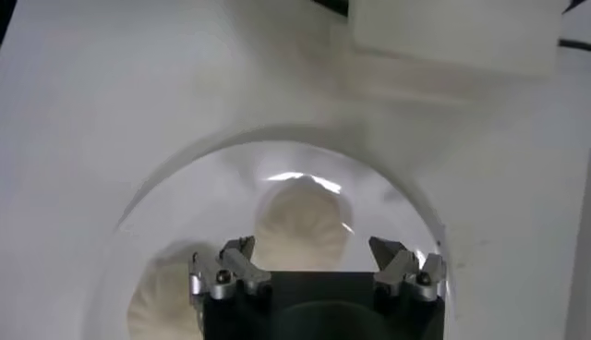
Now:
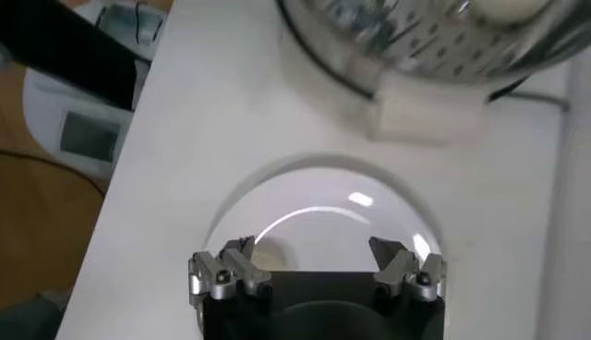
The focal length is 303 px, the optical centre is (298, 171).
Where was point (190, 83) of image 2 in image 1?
[85, 20]
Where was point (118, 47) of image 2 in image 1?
out of view
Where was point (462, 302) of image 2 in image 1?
[467, 321]
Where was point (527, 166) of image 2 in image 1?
[552, 139]
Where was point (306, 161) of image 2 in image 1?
[255, 132]
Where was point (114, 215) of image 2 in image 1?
out of view
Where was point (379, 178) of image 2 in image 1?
[358, 156]
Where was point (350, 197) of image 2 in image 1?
[317, 182]
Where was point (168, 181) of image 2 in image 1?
[51, 163]
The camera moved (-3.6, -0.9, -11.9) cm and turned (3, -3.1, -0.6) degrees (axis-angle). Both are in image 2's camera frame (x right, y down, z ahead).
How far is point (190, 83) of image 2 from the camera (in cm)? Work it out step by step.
In image 1: (85, 20)
Lens distortion: small
Corrected for the turn = (85, 20) rotated by (-3, 3.1, 0.6) degrees = (115, 42)
Shift in x = 115 − 190 = -75 px
Pixels from centre = 115 − 298 = -183 px
Depth = (focal length × move right − pixels from centre × move ahead) / shift = (303 × (-3.6) − (-183) × (-11.9)) / (-75) = (-1090.8 − 2177.7) / (-75) = -3268.5 / (-75) = 43.6 cm
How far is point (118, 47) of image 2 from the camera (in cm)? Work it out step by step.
In image 1: out of view, so can't triangulate
Depth by eye ≈ 84.7 cm
